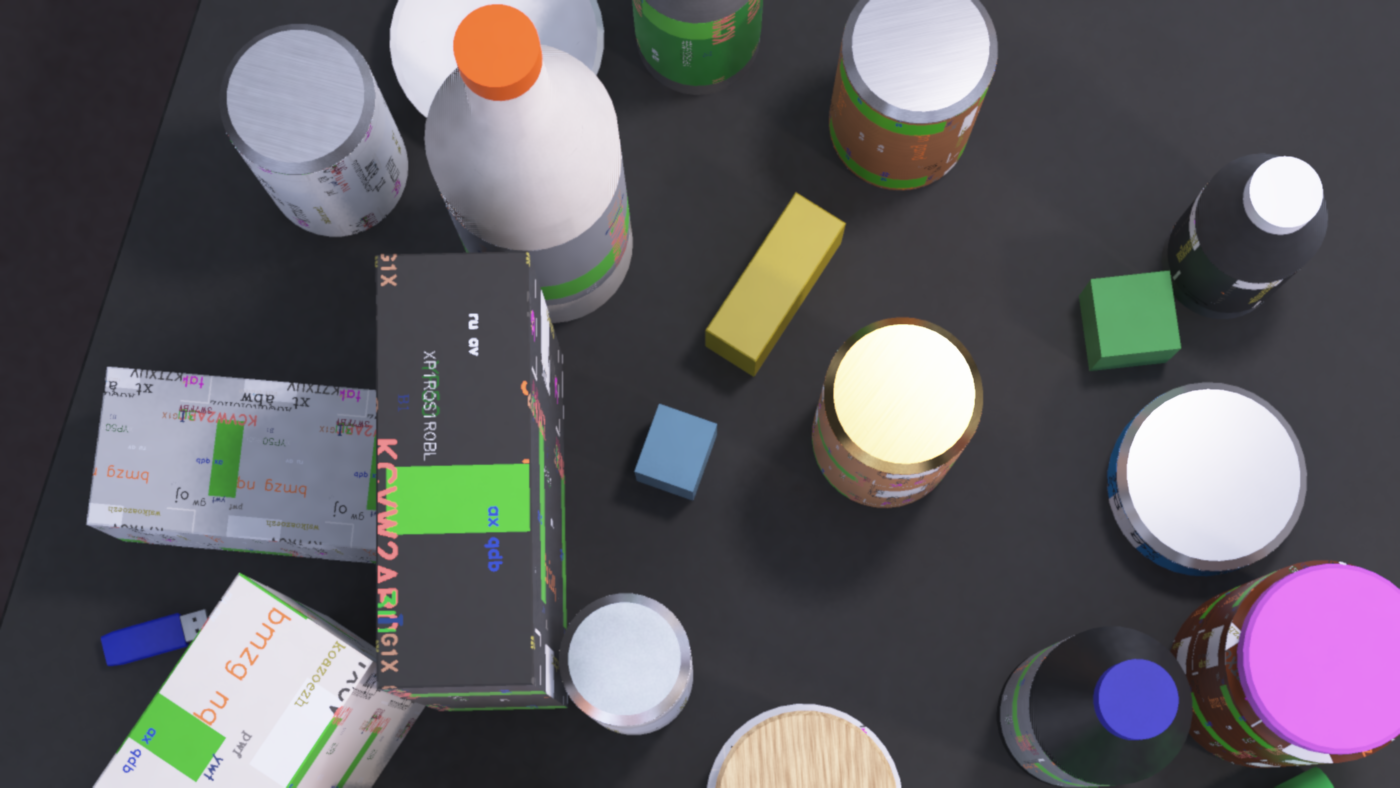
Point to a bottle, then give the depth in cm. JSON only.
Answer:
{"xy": [532, 160], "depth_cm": 91.2}

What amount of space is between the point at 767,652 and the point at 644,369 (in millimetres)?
142

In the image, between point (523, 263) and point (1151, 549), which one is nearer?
point (523, 263)

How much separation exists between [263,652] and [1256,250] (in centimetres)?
44.7

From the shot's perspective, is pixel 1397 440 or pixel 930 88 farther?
pixel 1397 440

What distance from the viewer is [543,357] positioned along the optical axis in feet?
3.239

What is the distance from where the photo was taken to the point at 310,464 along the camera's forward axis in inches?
41.30

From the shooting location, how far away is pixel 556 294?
106.9cm

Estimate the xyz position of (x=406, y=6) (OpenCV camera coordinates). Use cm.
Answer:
(-13.7, -18.1, 113.2)

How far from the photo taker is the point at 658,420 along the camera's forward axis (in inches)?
42.90

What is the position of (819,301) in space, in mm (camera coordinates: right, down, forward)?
(56, -43, 1131)

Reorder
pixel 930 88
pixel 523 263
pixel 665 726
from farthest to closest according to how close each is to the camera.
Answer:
pixel 665 726 > pixel 930 88 > pixel 523 263

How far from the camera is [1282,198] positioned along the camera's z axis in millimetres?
1003

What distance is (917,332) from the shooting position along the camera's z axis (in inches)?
39.54

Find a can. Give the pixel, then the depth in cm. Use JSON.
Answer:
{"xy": [627, 663], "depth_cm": 97.0}

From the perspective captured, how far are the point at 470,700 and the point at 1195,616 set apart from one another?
1.067 ft

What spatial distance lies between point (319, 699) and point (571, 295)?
0.260 metres

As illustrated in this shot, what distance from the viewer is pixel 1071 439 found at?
112.0 centimetres

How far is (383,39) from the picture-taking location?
1153mm
